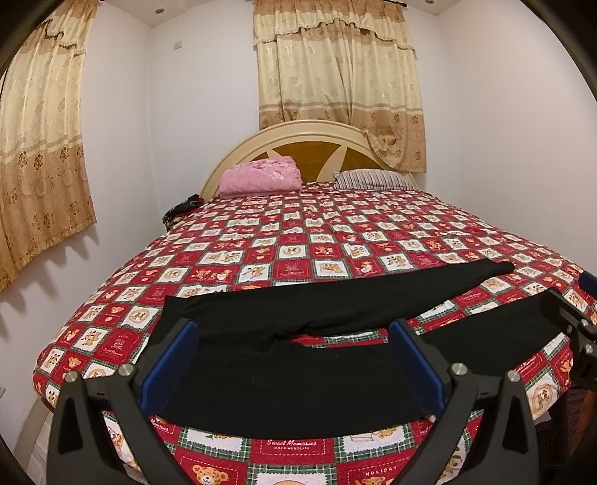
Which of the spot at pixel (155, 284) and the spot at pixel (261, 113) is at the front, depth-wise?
spot at pixel (155, 284)
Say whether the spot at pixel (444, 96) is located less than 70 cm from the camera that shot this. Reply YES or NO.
NO
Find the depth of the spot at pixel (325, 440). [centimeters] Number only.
19.1
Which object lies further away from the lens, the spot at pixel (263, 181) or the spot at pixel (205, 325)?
spot at pixel (263, 181)
